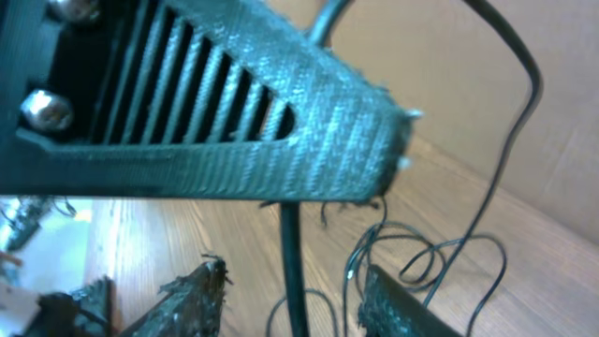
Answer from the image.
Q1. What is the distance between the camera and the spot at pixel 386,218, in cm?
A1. 58.0

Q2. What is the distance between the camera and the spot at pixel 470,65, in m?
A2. 0.534

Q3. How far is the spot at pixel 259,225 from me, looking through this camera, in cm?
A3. 63.6

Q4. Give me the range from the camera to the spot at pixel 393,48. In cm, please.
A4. 69.9

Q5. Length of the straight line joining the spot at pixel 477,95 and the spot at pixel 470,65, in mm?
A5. 58

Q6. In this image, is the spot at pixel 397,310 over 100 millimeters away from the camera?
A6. No

